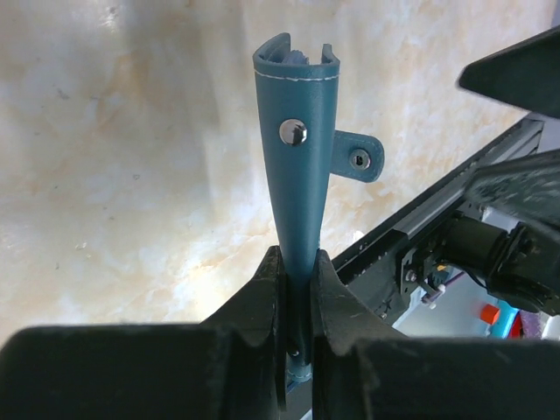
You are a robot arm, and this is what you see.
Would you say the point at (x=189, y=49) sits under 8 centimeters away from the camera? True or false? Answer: False.
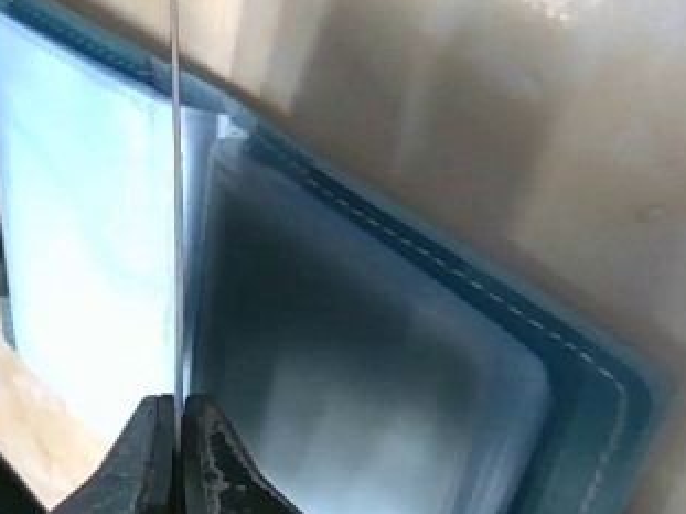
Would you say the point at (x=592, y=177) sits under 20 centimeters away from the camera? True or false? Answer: True.
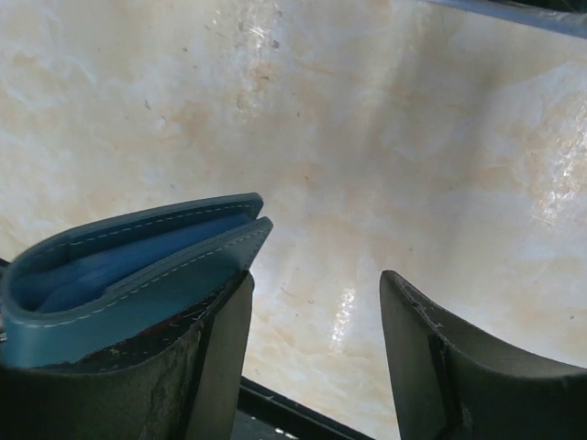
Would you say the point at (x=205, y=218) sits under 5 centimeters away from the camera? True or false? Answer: False.
